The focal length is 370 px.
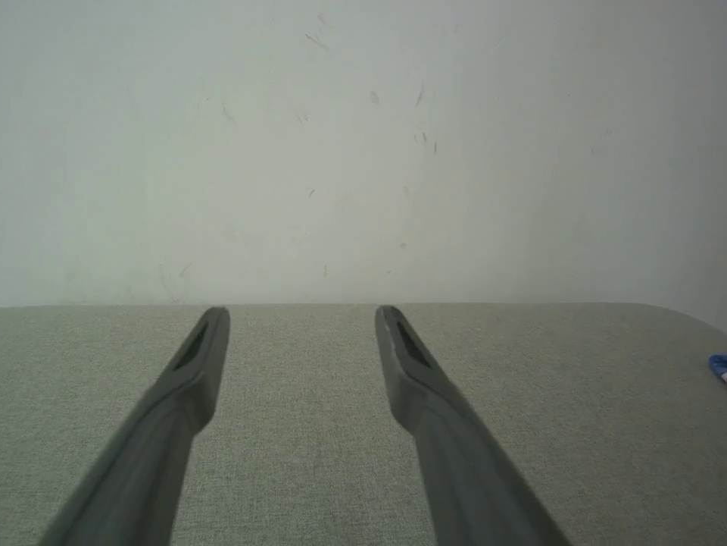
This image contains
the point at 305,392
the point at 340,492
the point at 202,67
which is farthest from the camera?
the point at 202,67

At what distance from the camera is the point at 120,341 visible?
0.363 meters

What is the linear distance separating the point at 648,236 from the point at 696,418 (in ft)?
1.530

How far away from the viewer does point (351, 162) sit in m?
0.552

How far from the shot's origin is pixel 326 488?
0.787 ft

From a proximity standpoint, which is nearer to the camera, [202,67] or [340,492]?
[340,492]

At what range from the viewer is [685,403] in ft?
1.208

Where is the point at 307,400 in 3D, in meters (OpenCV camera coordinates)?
(-0.046, 0.105, 0.307)

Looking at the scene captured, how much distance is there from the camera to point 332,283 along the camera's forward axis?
2.084 ft

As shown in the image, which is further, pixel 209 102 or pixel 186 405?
pixel 209 102

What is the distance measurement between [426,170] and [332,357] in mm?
342

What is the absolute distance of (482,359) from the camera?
39.3 cm

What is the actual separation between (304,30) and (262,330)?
0.382m

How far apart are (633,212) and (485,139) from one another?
12.38 inches

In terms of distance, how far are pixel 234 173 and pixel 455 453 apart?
1.746ft

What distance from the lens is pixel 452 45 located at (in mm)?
512

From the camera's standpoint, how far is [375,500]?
239 millimetres

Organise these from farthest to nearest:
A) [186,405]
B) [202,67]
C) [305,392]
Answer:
[202,67]
[305,392]
[186,405]

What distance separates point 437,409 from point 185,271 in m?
0.585

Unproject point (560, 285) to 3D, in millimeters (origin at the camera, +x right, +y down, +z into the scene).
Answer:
(356, 22, 725)

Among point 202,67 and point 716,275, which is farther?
point 716,275

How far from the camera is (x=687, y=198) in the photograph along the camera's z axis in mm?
694

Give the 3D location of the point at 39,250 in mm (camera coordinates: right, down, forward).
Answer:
(-499, -34, 516)
